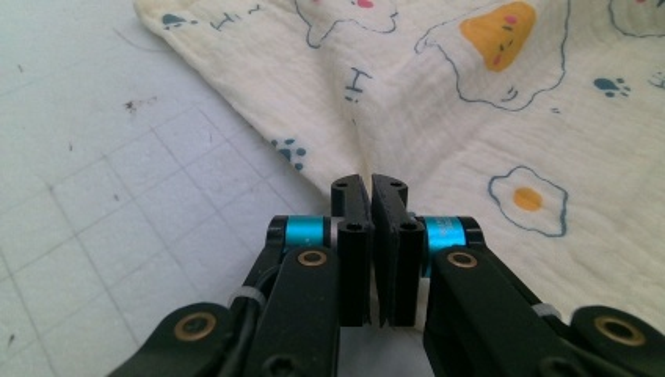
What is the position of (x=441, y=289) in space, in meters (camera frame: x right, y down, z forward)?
(0.022, 0.020, 0.068)

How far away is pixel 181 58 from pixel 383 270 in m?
0.138

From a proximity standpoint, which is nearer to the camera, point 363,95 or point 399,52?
point 363,95

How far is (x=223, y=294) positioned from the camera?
0.344ft

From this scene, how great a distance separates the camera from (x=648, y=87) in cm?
15.9

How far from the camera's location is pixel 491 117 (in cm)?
14.5

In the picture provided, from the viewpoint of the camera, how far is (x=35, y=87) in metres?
0.145

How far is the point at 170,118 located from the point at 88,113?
1.34 inches

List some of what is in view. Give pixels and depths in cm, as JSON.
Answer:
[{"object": "cloth", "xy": [471, 118], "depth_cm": 14.0}]

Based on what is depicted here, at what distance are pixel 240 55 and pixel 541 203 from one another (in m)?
0.143

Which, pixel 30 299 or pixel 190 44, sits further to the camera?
pixel 190 44

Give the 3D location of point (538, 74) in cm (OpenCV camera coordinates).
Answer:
(9.8, -5.4, 16.0)

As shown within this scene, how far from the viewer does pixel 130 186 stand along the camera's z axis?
123 millimetres

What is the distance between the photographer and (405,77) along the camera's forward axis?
125mm

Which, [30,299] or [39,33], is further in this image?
[39,33]

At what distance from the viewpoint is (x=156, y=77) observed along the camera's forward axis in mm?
151

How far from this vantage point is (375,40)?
0.500 ft

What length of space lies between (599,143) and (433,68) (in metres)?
0.077
